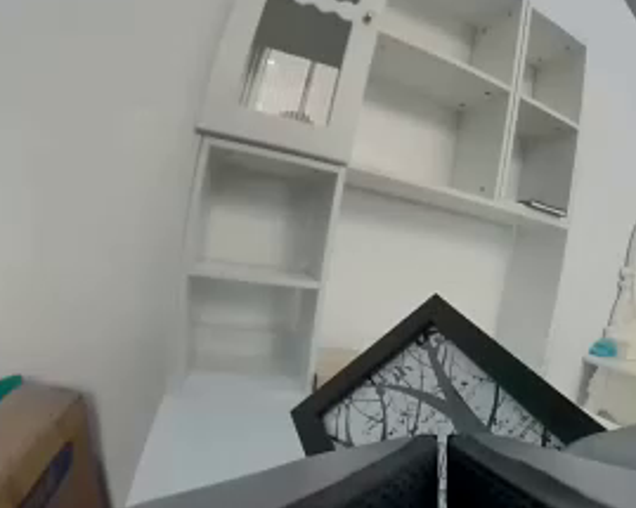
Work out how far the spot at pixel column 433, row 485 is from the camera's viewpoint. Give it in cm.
about 9.0 cm
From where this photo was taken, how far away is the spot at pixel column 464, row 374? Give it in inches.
about 6.0 in
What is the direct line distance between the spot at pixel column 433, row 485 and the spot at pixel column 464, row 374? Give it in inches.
about 2.9 in
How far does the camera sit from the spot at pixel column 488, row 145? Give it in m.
about 0.876 m
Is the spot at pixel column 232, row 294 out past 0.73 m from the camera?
yes
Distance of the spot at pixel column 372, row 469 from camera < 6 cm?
no
